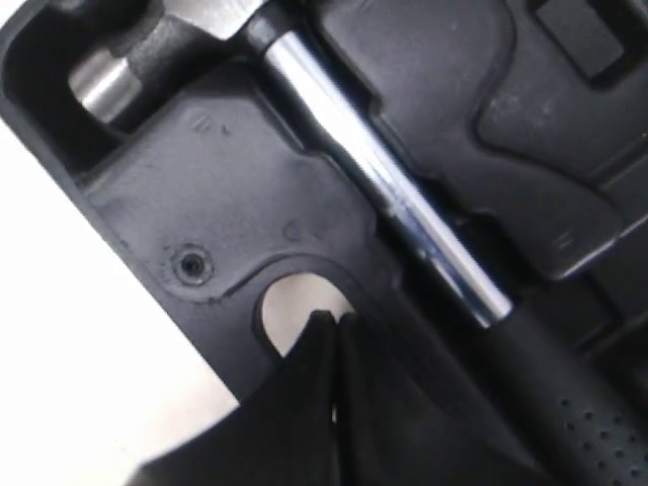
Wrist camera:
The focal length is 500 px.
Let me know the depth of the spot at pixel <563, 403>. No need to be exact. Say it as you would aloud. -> four inches
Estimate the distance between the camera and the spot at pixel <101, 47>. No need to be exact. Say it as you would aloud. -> four inches
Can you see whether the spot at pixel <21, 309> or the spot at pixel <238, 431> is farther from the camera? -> the spot at pixel <21, 309>
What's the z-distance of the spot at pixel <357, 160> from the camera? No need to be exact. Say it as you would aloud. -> four inches
